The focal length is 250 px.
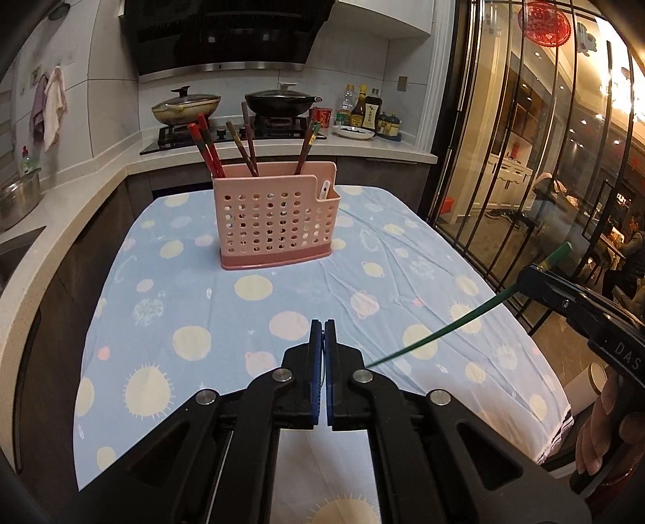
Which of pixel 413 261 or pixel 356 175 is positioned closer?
pixel 413 261

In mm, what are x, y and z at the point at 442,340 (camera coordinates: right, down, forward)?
(166, 110, 305)

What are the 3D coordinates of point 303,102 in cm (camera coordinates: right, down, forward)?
(-8.3, -67.2, 89.5)

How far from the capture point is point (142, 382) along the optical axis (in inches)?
7.76

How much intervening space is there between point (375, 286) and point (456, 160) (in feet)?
3.211

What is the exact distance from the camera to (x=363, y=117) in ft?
3.775

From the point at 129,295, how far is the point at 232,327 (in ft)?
0.589

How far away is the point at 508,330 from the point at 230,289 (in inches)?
17.98

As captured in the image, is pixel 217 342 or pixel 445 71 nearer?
pixel 217 342

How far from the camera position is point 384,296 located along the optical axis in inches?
14.15

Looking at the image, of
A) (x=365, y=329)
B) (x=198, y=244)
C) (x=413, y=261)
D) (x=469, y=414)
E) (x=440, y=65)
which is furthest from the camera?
(x=440, y=65)

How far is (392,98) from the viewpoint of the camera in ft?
3.991

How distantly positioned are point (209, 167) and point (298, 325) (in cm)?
22.3

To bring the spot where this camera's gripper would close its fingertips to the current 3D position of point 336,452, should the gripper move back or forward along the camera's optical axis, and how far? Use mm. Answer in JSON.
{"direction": "forward", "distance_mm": 54}

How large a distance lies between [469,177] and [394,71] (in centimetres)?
78.7

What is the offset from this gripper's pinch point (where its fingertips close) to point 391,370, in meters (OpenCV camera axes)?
(0.080, 0.093, 0.134)

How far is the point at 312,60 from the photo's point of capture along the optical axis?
3.474ft

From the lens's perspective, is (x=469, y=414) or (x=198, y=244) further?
(x=198, y=244)

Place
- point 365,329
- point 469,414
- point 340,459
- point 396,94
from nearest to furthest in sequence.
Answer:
point 469,414, point 340,459, point 365,329, point 396,94

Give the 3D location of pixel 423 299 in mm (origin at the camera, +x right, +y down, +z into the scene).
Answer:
(158, 59, 366)

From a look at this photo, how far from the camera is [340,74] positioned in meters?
1.159

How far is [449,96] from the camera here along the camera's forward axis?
2.903ft

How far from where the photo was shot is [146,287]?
303mm

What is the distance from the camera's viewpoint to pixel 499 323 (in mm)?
339

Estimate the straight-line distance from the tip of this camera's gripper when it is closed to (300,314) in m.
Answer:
0.190

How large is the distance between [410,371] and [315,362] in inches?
8.90

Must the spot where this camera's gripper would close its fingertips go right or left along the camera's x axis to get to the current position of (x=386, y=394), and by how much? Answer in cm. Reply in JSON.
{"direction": "right", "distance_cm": 2.0}
